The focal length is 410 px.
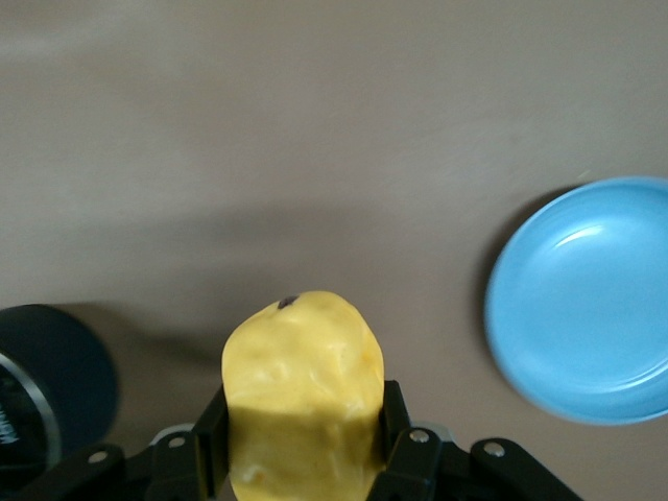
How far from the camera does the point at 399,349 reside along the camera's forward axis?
353 millimetres

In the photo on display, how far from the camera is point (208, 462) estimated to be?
0.388ft

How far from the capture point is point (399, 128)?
0.329 meters

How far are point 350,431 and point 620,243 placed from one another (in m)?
0.300

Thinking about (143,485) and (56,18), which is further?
(56,18)

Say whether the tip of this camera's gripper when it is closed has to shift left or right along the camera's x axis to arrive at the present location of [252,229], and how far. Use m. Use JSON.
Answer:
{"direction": "left", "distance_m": 0.062}

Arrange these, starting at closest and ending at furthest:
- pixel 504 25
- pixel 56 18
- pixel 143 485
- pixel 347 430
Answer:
1. pixel 143 485
2. pixel 347 430
3. pixel 504 25
4. pixel 56 18

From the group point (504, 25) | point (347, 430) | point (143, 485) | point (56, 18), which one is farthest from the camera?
point (56, 18)

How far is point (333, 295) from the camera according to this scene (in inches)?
5.99

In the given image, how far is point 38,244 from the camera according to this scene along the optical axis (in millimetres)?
369

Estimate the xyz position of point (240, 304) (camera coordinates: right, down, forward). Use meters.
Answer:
(-0.086, 0.046, 0.360)

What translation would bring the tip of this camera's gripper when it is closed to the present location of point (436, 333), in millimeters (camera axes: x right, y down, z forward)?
(97, 10, 185)

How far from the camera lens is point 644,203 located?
30.9 centimetres

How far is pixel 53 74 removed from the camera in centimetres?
34.7

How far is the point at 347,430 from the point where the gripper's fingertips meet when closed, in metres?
0.039

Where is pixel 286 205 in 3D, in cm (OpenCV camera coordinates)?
(-4.3, -4.0, 34.5)

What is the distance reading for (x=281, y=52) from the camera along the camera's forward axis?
328 mm

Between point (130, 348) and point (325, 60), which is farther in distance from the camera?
point (130, 348)

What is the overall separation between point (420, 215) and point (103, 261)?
0.938ft

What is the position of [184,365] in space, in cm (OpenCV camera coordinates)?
(-14.1, 10.5, 37.3)

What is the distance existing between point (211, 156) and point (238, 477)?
27.4 cm

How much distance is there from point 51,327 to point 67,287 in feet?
0.129

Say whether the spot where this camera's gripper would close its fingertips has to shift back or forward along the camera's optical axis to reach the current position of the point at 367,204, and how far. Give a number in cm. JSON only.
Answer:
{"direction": "forward", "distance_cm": 17.5}

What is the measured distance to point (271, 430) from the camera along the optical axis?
0.425 feet

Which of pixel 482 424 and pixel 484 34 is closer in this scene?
pixel 484 34

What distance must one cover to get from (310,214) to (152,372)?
0.692ft

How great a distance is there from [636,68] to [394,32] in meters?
0.188
